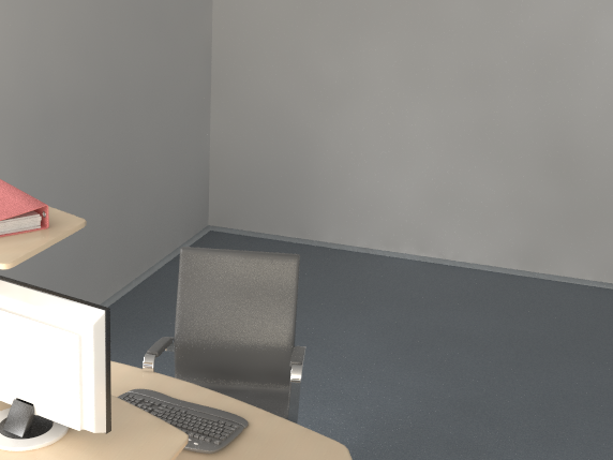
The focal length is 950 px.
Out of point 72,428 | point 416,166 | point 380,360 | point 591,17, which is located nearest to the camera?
point 72,428

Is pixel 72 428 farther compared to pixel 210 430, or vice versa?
pixel 210 430

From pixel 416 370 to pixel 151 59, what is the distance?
256 centimetres

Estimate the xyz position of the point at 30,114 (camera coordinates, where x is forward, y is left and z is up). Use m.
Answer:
(4.78, 1.40, 0.59)

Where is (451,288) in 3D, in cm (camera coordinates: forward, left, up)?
(643, -97, -39)

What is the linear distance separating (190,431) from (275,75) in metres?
4.19

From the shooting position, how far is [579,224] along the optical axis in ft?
21.4

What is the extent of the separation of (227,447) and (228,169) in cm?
433

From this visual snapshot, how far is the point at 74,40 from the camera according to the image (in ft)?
16.7

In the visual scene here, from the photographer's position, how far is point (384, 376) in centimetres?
516

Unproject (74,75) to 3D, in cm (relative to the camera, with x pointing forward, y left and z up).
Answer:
(513, 127, 84)

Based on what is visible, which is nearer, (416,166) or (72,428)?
(72,428)

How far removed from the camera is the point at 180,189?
6.75 m

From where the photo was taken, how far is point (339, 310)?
599 cm

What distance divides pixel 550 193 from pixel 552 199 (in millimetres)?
48

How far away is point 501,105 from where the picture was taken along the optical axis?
6.46 m

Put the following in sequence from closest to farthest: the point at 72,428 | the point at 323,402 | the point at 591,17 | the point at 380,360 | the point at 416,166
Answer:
the point at 72,428 < the point at 323,402 < the point at 380,360 < the point at 591,17 < the point at 416,166

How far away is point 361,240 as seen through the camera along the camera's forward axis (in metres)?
7.04

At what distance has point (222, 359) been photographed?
3845 mm

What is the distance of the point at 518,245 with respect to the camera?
6.70 metres

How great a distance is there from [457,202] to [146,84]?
7.65 feet

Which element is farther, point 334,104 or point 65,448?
point 334,104

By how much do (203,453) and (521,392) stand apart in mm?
2538
